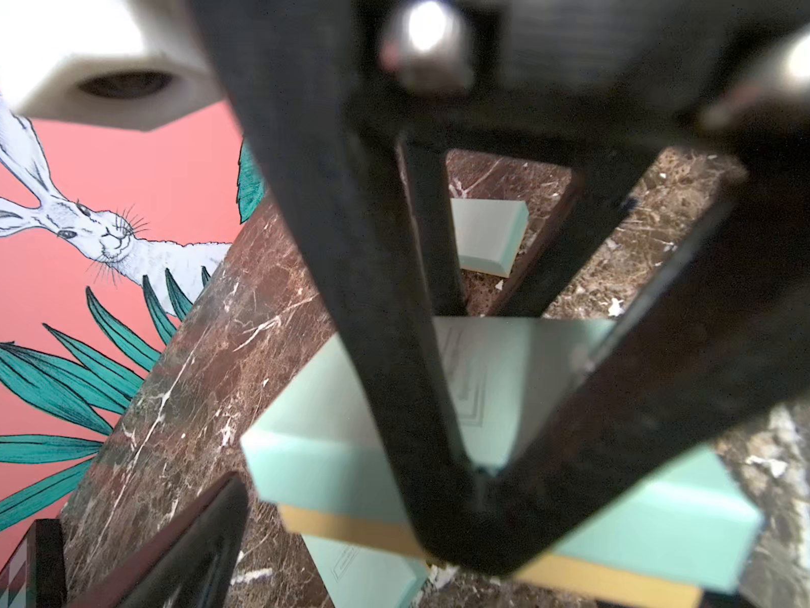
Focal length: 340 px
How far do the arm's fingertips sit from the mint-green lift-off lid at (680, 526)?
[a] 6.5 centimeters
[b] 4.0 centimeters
a
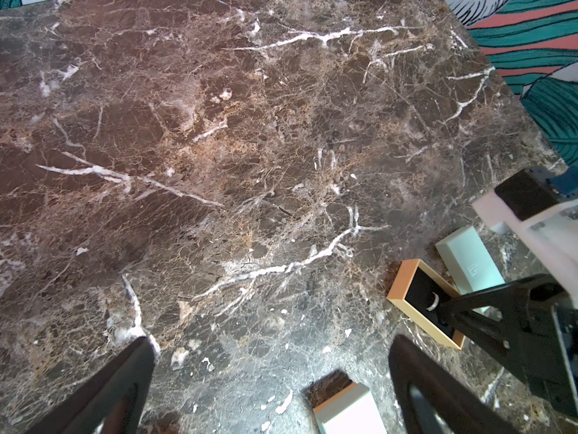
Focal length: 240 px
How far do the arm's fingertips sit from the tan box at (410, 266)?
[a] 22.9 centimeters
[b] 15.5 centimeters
a
